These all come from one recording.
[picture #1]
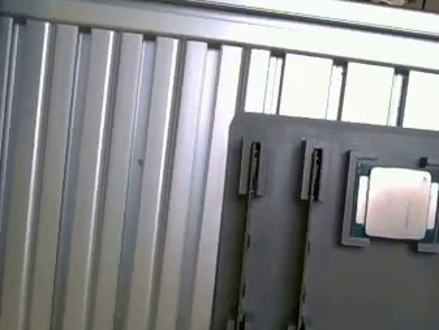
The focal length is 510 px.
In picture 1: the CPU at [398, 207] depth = 30.1 cm
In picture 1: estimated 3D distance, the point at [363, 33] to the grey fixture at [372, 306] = 17.5 cm
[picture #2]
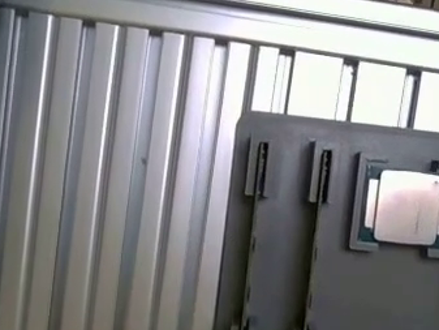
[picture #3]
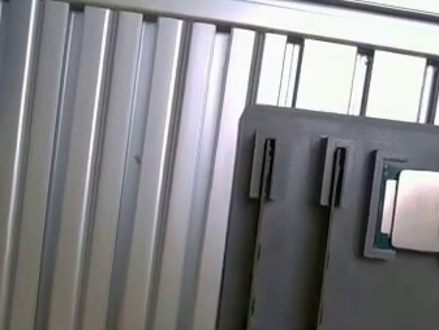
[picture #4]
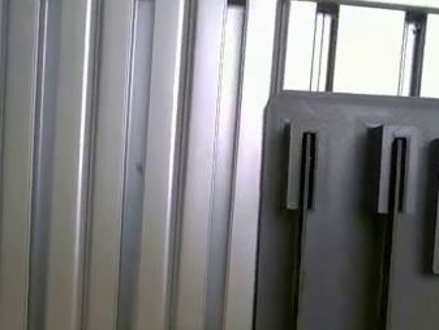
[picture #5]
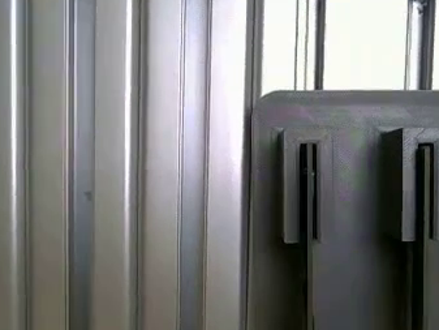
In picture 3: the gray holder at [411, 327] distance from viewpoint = 27.5 cm
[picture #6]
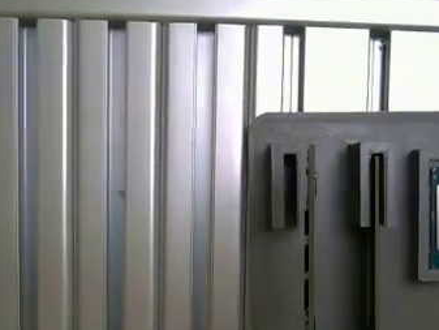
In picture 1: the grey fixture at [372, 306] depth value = 31.3 cm
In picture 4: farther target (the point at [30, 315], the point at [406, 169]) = The point at [30, 315]
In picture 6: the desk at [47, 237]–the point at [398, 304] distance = 16.3 cm
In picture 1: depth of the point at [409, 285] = 31.2 cm
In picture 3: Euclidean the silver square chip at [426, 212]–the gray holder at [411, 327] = 6.8 cm
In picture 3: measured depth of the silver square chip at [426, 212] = 26.3 cm
